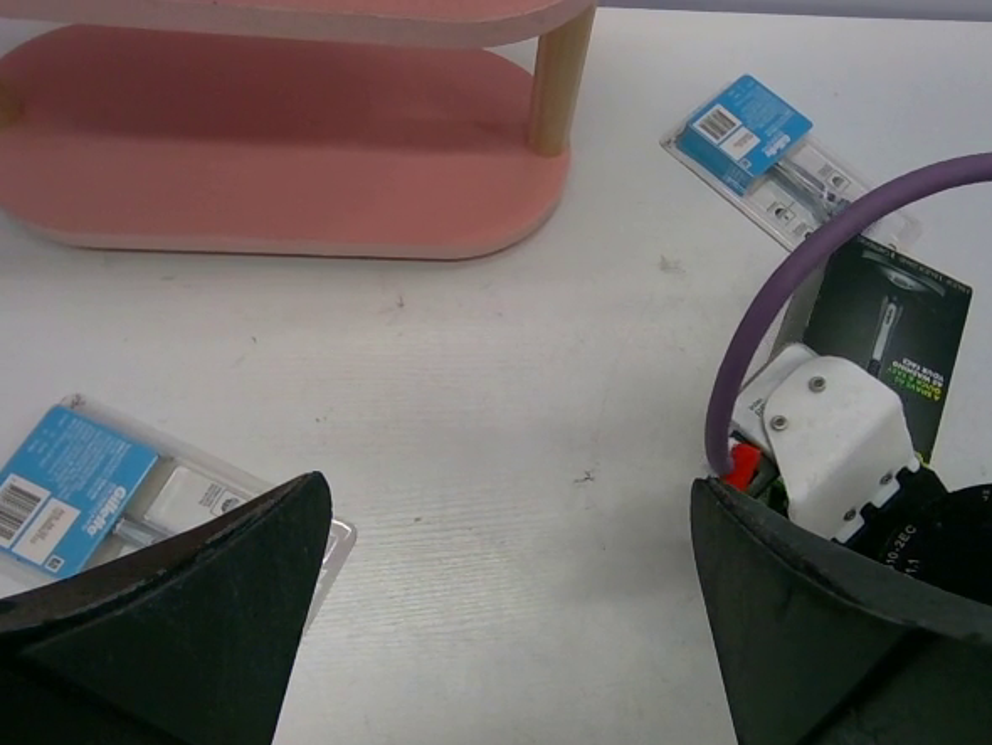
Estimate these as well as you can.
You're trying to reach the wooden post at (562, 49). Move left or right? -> right
